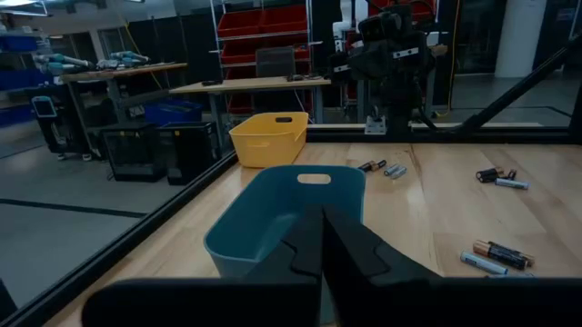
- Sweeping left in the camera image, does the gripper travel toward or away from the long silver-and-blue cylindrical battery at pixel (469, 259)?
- away from
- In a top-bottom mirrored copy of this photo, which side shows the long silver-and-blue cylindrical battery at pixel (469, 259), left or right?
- right
